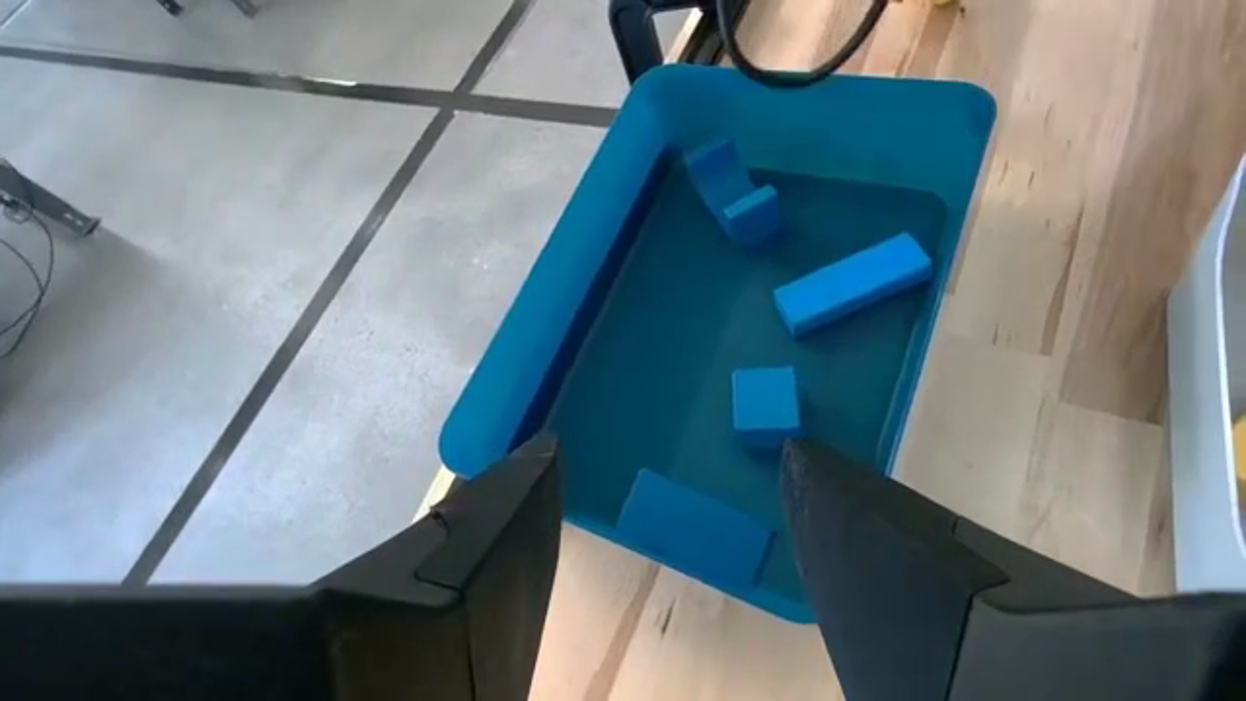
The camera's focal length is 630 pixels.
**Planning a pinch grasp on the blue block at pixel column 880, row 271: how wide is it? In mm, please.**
approximately 27 mm

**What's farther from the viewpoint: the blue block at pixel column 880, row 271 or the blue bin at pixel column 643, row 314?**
the blue bin

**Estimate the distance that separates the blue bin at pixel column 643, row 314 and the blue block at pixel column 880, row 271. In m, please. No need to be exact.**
approximately 0.13 m

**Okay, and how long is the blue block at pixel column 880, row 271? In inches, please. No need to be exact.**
approximately 3 in

